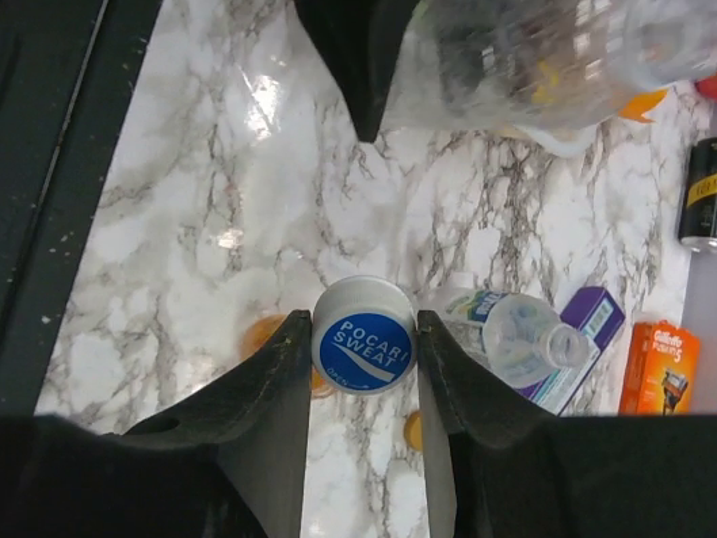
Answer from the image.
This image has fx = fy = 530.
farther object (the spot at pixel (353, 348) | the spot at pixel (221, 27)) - The spot at pixel (221, 27).
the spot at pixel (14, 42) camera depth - 39.6 cm.
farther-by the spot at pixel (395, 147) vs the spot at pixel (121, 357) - 9.4 cm.
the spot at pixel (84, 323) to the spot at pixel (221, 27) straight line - 26.7 cm.
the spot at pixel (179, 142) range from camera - 44.3 cm.
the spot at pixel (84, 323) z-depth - 41.8 cm.
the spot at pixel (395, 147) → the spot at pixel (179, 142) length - 20.0 cm.
